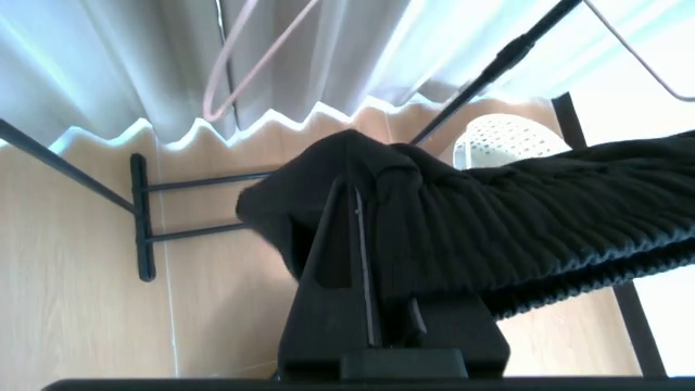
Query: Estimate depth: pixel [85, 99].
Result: About 0.962 m.
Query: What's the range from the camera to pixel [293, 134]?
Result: I'd estimate 1.328 m.
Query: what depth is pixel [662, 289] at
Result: The camera is 1.300 m from pixel [662, 289].
